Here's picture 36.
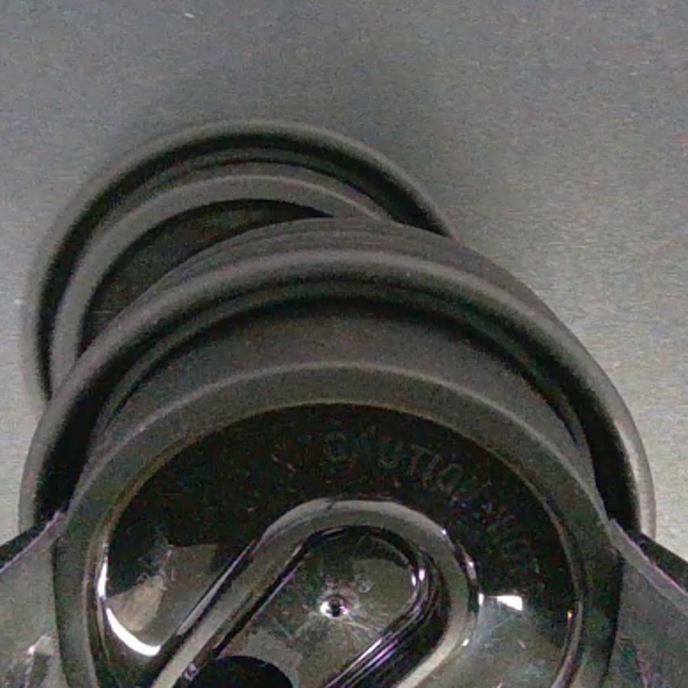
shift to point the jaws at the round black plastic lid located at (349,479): Right: 0.1cm / up: 1.9cm
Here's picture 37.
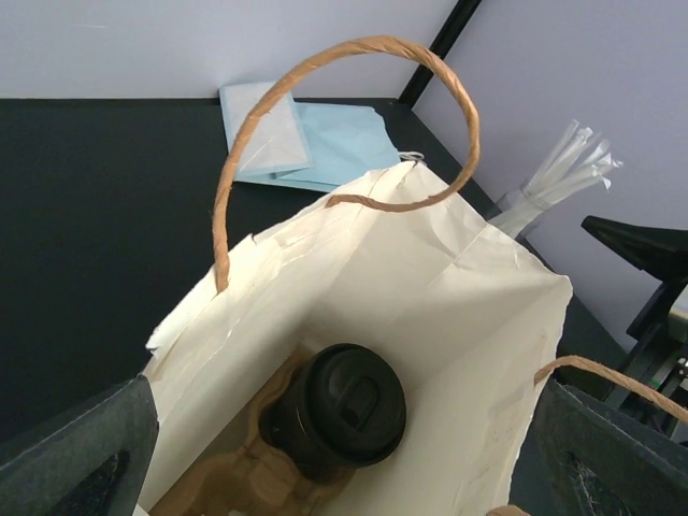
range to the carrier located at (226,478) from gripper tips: 27.2cm
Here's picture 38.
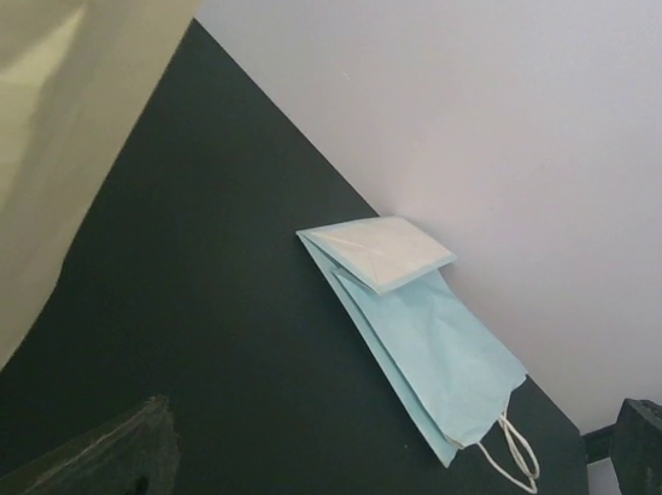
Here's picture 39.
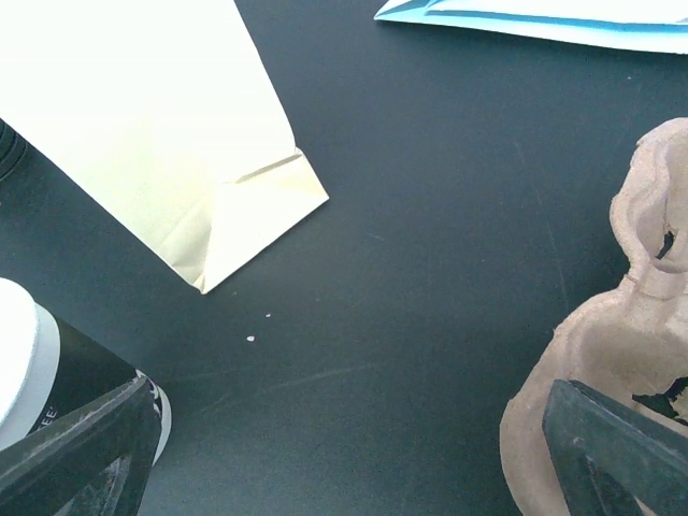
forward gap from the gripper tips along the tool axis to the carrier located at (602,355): 7.1cm
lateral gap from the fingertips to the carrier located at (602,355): Right: 10.7cm
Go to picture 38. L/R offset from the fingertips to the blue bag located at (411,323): Right: 2.3cm
